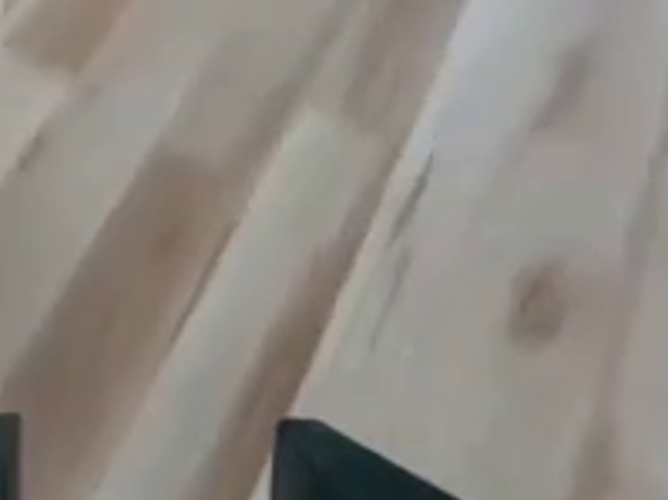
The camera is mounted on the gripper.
> is the surface at <253, 82> nearer to camera compared to the surface at <579, 394>
No.
> Not the pixel distance, the real one: how far is the surface at <253, 82> from the surface at <263, 203>? Tell me briefly.
About 0.066 m apart.
> Depth reading at the surface at <135, 55>? Tell me briefly.
Roughly 0.460 m from the viewpoint.
> Please give distance of the surface at <68, 28> from the surface at <172, 186>. Tell me briefly.
Estimated: 0.098 m.
> How far is the surface at <135, 55> away from the surface at <579, 394>? Tell me briefly.
It's about 0.219 m.
